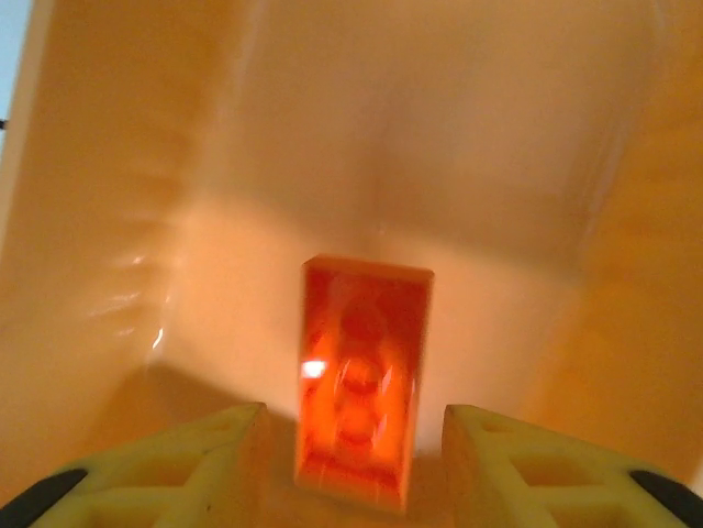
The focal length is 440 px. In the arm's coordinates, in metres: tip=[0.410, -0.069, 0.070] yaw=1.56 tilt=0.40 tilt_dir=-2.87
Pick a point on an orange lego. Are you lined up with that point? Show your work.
Orange lego: at (365, 308)
Going straight down, the gripper lands at: (375, 350)
Error right in the picture ≈ 0.000 m
Error up in the picture ≈ 0.021 m
Picture right, in the arm's axes = (cos(yaw), sin(yaw)) = (cos(1.56), sin(1.56)) = (0.011, 1.000)
Picture up, in the arm's axes = (-sin(yaw), cos(yaw)) = (-1.000, 0.011)
Move = error right * picture right + error up * picture up = 0.000 * (0.011, 1.000) + 0.021 * (-1.000, 0.011) = (-0.021, 0.000) m
Target = tip + move = (0.410, -0.069) + (-0.021, 0.000) = (0.389, -0.069) m
Length of the move = sqrt((-0.021)^2 + 0.000^2) = 0.021 m
Lined up (within 0.02 m)? 0.021 >= 0.02, so no
